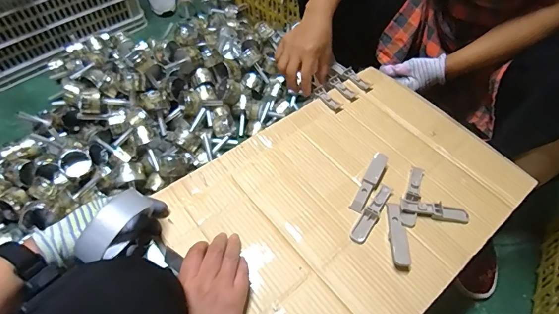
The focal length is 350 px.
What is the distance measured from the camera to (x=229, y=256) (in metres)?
0.422

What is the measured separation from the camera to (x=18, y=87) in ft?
3.376

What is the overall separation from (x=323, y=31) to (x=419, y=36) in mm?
312

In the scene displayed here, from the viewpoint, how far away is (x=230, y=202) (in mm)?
503

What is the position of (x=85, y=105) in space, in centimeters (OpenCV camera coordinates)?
(-46.0, -12.2, 83.0)

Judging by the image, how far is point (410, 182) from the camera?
527 millimetres

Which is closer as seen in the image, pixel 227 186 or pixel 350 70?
pixel 227 186

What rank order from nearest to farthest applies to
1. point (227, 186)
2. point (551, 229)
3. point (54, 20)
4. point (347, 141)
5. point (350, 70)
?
point (227, 186) → point (347, 141) → point (350, 70) → point (551, 229) → point (54, 20)

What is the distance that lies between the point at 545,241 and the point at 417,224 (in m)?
0.494

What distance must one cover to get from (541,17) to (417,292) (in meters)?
0.520

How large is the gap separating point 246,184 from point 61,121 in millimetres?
651

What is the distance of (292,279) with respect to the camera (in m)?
0.444

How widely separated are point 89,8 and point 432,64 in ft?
3.276

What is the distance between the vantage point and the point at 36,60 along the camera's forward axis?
1051mm

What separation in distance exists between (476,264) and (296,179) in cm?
44.8

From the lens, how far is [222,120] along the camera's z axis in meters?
0.891

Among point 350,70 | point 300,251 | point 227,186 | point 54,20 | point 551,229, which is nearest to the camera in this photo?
point 300,251

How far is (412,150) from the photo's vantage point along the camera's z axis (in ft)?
1.869

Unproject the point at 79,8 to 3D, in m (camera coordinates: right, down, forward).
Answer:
(-0.604, -0.449, 1.052)

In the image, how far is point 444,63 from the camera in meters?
0.685

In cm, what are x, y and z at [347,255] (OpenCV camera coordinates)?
(9.1, 13.2, 46.5)

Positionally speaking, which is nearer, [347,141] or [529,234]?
[347,141]

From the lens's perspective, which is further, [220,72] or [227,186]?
[220,72]
